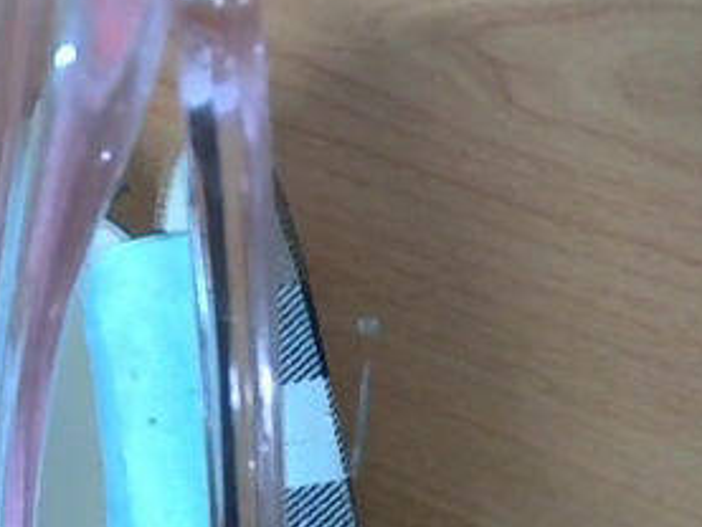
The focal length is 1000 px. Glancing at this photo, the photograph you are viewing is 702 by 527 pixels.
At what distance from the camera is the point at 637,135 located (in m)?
0.198

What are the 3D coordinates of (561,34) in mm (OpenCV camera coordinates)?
(41, -45, 205)

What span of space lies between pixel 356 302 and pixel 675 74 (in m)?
0.075

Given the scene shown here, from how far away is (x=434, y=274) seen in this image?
0.208 metres

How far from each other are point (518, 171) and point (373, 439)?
0.061 metres

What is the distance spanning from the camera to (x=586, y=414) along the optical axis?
0.638ft

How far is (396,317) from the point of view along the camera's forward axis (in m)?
0.209

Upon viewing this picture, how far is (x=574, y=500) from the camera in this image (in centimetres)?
19.3

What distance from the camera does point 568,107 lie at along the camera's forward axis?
0.203 metres

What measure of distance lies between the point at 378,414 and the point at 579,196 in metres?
0.058

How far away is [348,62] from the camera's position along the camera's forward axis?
22.0 centimetres

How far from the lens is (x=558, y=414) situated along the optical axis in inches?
7.72

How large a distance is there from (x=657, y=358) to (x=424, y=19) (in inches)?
3.28

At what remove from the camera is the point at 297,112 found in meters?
0.223

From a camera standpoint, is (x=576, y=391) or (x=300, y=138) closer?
(x=576, y=391)

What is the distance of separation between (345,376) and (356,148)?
0.160ft

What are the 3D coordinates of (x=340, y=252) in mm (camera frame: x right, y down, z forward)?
(-3, -2, 215)

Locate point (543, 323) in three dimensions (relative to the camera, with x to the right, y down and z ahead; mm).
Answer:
(36, 12, 199)
